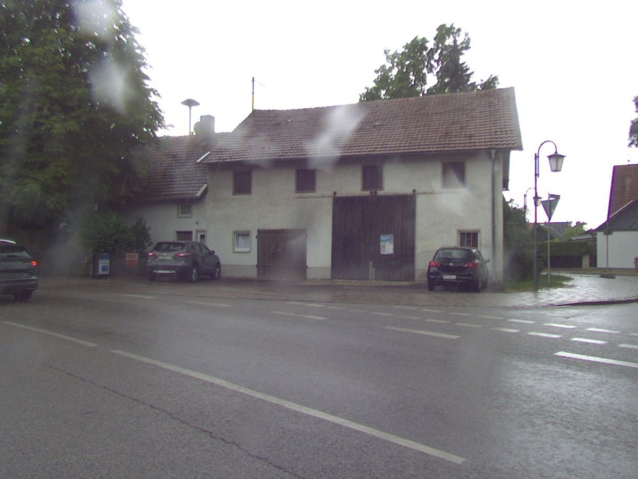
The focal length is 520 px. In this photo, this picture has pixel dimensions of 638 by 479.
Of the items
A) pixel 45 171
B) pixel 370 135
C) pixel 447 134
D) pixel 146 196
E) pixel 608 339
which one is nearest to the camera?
pixel 608 339

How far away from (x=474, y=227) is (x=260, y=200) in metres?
9.51

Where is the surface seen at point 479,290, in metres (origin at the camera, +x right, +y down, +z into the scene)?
(5.10, 1.57, 16.54)

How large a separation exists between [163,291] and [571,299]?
1214 centimetres

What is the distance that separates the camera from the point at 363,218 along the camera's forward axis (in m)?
22.4

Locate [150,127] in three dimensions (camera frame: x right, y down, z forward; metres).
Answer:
(-7.27, -4.69, 22.46)

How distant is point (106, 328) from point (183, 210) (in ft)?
54.3

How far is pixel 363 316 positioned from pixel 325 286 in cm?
859

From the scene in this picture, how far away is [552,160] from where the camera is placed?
53.1 ft

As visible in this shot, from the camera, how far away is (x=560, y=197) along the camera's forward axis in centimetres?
1817

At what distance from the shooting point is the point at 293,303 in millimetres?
13040

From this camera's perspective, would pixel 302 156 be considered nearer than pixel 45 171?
No

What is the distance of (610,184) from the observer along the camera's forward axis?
46622 millimetres

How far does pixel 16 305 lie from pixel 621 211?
38.8 meters

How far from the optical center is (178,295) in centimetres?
1593

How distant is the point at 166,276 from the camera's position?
1939 cm

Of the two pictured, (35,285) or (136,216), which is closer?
(35,285)

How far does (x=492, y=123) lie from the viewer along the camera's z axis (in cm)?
2213

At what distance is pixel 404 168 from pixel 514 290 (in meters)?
6.97

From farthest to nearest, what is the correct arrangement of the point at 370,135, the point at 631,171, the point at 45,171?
the point at 631,171 > the point at 370,135 > the point at 45,171

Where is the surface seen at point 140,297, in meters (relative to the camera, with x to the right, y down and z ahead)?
(-5.13, 1.61, 14.96)

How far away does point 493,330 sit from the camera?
347 inches

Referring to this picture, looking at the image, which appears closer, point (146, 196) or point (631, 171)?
point (146, 196)
